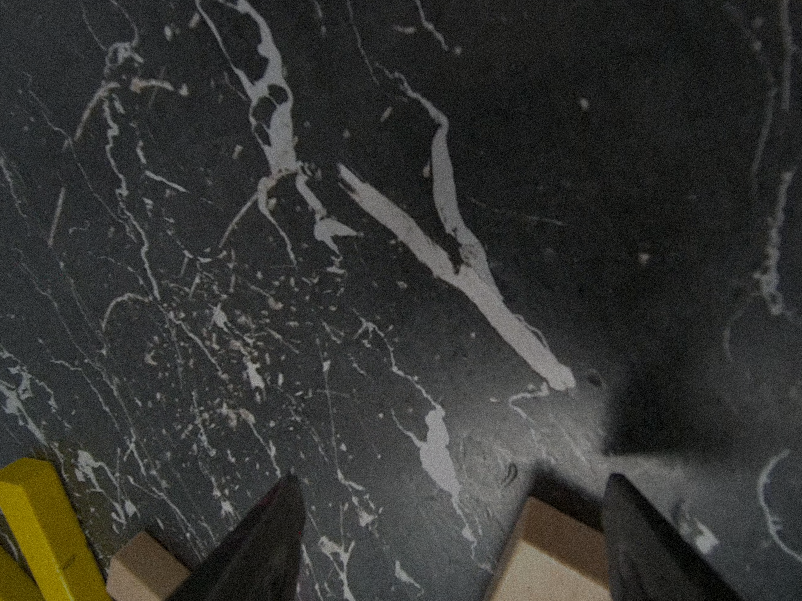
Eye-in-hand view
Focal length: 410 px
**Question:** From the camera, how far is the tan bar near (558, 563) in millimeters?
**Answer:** 102mm

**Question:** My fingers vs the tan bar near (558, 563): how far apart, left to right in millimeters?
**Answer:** right: 25mm

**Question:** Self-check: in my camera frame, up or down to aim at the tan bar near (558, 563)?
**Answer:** down

